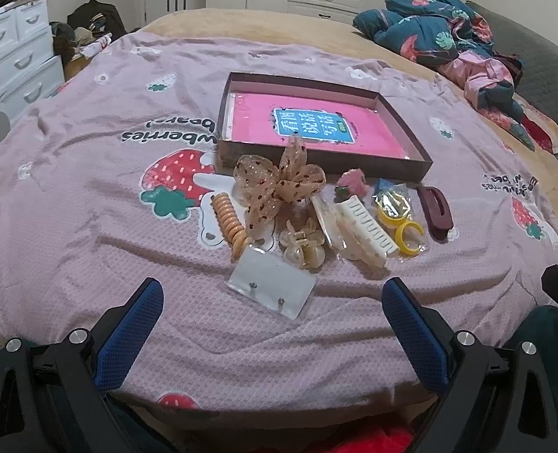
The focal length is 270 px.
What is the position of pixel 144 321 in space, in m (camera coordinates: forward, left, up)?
(0.091, 0.052, -0.038)

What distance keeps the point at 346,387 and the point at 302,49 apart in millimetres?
763

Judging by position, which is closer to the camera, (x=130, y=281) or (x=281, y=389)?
(x=281, y=389)

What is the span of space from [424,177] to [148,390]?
0.439 metres

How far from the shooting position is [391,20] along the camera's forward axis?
0.985 m

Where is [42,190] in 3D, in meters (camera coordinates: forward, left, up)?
(0.234, 0.297, 0.039)

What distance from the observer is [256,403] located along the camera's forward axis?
0.169 m

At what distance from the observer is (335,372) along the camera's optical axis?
191 millimetres

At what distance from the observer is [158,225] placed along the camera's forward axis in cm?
23.9

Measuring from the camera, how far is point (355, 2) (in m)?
1.877

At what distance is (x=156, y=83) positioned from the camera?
408 mm

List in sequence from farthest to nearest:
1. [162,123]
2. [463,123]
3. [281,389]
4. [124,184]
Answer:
[463,123] > [162,123] > [124,184] > [281,389]

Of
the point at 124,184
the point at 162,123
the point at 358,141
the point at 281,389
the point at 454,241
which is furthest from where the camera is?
the point at 358,141

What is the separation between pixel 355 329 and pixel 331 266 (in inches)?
2.55

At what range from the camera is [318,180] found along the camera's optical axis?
239 millimetres

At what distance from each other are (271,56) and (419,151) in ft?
1.468

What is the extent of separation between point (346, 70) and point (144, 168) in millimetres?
565

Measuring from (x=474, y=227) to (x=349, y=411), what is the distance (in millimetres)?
295

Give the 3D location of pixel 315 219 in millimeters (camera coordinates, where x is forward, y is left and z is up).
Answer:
(245, -34, 6)

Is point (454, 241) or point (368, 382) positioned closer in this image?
point (368, 382)

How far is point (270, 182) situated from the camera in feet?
0.824

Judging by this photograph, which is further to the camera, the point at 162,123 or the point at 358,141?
the point at 358,141

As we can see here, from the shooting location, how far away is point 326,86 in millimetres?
453
